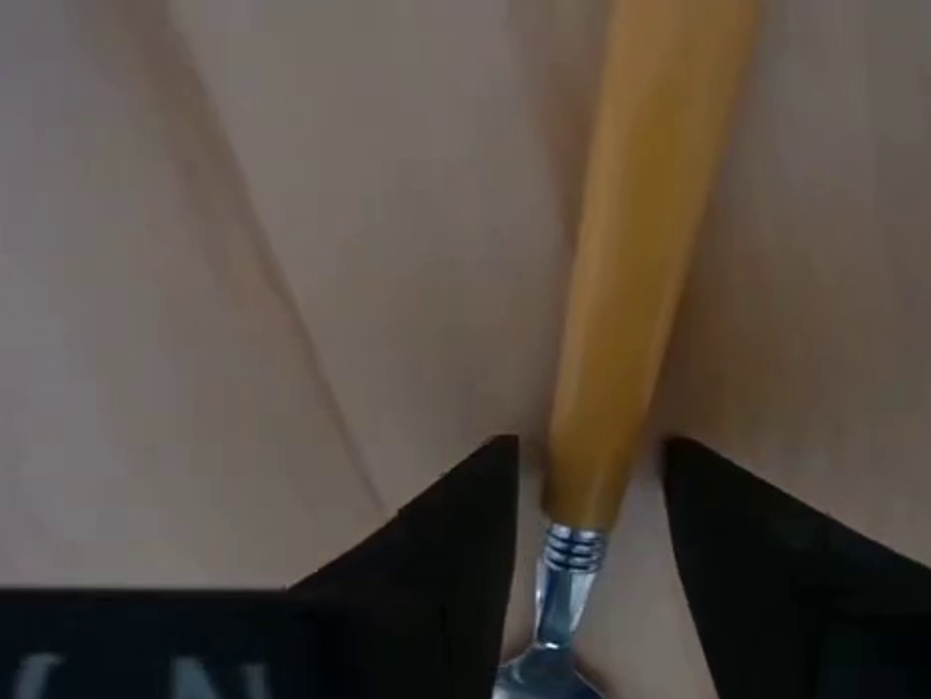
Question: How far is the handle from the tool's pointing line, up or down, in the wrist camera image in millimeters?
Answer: 66 mm up.

